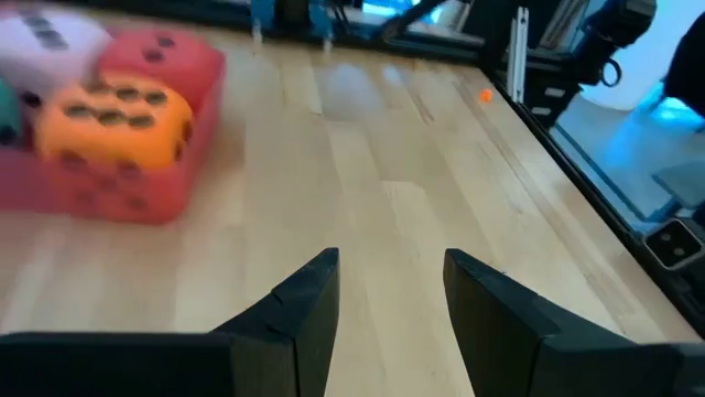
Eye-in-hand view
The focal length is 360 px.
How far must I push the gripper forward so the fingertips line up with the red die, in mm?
approx. 230 millimetres

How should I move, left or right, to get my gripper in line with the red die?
left

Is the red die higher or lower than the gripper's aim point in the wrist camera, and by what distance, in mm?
up by 70 millimetres

